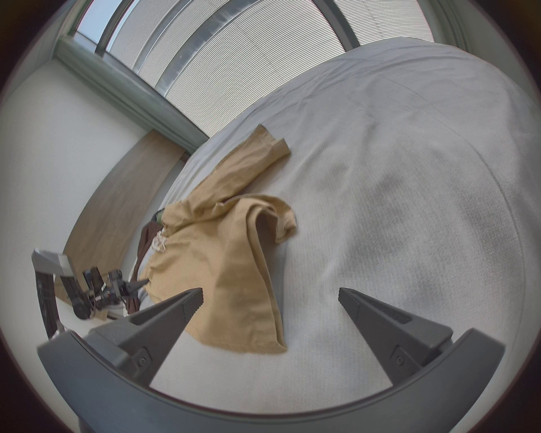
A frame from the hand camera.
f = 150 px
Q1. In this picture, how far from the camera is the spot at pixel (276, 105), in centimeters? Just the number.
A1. 45.2

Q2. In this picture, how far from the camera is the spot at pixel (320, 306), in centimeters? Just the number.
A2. 10.0

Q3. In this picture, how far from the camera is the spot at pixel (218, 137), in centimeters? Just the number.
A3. 84.2

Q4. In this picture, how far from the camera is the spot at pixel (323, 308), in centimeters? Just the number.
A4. 9.8

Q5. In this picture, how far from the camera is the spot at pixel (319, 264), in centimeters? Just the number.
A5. 11.9

